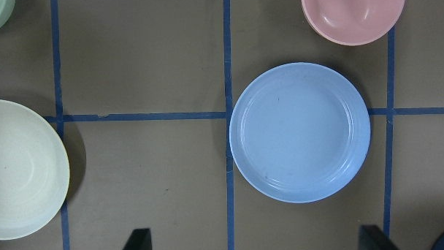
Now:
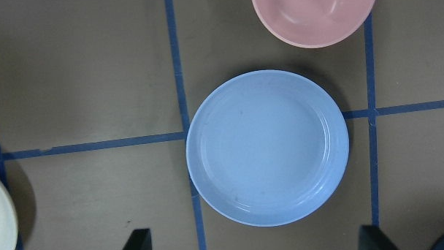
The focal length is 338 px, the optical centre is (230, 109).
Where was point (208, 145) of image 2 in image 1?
[247, 125]
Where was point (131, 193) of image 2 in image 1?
[172, 163]
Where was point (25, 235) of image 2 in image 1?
[72, 193]
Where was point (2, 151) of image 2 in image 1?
[63, 113]
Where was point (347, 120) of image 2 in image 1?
[370, 115]
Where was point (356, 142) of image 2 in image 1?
[374, 136]
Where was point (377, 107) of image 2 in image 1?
[394, 107]
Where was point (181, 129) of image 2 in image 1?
[224, 109]
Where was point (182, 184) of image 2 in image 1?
[219, 159]
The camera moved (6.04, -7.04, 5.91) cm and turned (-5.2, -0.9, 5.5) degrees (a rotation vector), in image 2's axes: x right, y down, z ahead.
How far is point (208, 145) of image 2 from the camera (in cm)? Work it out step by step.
Same point in image 1: (247, 125)
Lens distortion: small
With the camera's turn undone = (247, 125) rotated by (5.2, 0.9, -5.5) degrees = (252, 92)
Parallax in y = 92 - 145 = -53 px
Pixels from centre = 92 - 109 = -17 px
Depth = (focal length · move down - pixels from centre · move ahead) / parallax = (338 · (-7.04) - (-17) · 5.91) / (-53) = (-2379.52 - (-100.47)) / (-53) = -2279.05 / (-53) = 43.0 cm
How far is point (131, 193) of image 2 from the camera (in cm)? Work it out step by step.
Same point in image 1: (172, 163)
Lens distortion: small
With the camera's turn undone = (172, 163) rotated by (5.2, 0.9, -5.5) degrees = (182, 137)
Parallax in y = 137 - 193 = -56 px
Pixels from centre = 137 - 109 = 28 px
Depth = (focal length · move down - pixels from centre · move ahead) / parallax = (338 · (-7.04) - 28 · 5.91) / (-56) = (-2379.52 - 165.48) / (-56) = -2545 / (-56) = 45.4 cm
